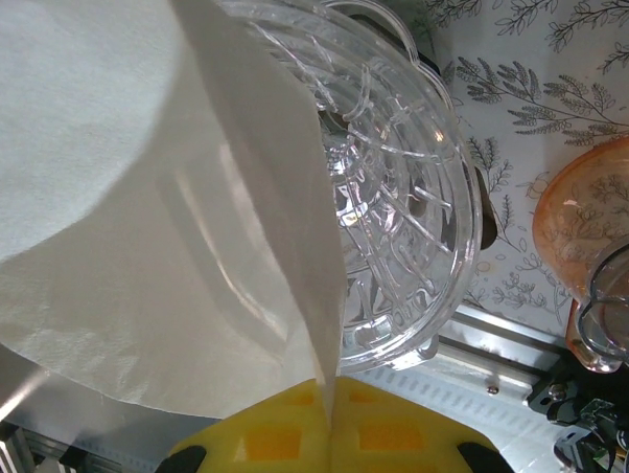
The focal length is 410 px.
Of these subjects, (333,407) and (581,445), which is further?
(581,445)

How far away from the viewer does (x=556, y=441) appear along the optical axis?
1.230 feet

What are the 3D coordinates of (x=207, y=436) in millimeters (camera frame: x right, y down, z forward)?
(-17, 32, 66)

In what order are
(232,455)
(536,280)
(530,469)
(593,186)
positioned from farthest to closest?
1. (530,469)
2. (536,280)
3. (593,186)
4. (232,455)

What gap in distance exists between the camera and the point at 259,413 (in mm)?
73

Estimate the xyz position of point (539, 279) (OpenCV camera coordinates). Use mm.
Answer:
(161, 31, 286)

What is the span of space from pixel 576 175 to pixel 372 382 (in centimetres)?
25.7

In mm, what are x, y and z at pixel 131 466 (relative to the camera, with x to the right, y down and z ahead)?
(-280, 351, 621)

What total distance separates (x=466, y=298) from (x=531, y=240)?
6.7 cm

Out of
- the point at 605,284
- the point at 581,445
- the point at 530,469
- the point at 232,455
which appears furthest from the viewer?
the point at 530,469

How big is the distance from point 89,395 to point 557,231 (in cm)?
56.6

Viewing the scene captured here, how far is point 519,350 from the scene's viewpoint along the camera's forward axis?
12.81 inches

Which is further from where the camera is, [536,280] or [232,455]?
[536,280]

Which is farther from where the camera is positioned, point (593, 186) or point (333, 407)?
point (593, 186)

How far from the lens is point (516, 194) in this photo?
0.841 feet

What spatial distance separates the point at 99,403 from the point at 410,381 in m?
0.41

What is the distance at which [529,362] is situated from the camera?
0.33m

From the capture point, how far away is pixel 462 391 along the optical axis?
36.7cm

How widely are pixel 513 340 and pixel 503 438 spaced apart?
137 mm

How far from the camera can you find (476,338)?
329 mm

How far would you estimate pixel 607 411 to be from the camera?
332 mm

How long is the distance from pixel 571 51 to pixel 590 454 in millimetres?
364

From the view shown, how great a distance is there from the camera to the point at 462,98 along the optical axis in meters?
0.23
